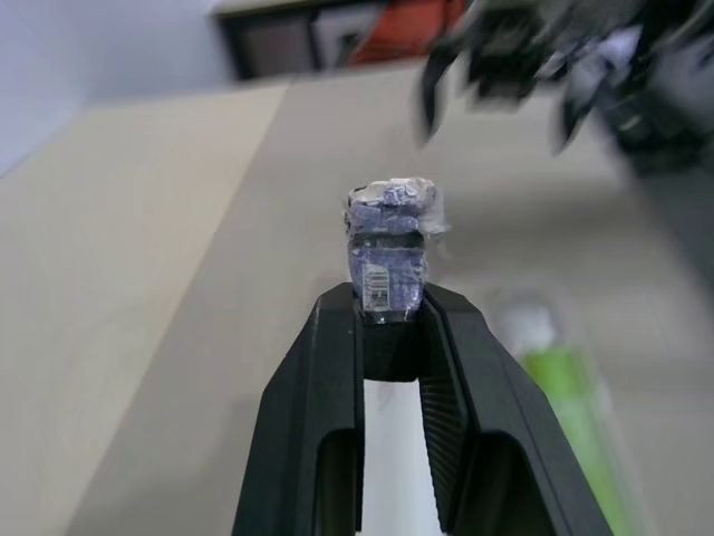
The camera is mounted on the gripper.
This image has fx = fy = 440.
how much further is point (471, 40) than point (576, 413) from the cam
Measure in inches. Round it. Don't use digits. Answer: two inches
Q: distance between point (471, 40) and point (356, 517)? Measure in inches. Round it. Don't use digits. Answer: twelve inches
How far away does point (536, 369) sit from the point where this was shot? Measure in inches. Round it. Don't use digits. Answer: ten inches
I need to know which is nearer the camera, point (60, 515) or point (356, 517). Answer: point (356, 517)
